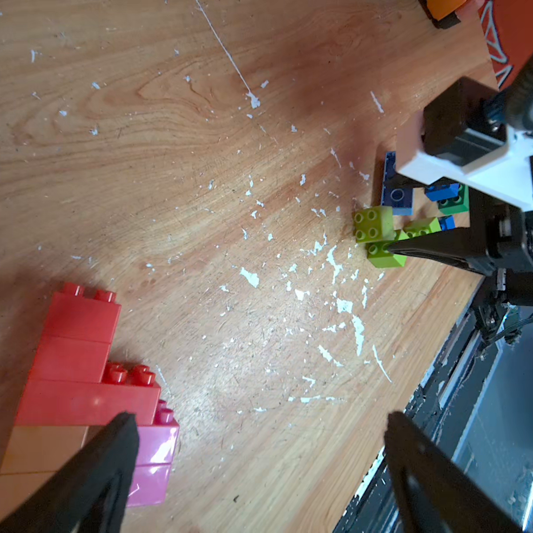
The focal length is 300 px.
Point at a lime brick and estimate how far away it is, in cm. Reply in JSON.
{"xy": [375, 220], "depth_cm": 29.2}
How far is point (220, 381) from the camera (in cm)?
22.2
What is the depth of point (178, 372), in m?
0.21
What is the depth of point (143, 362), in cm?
19.4
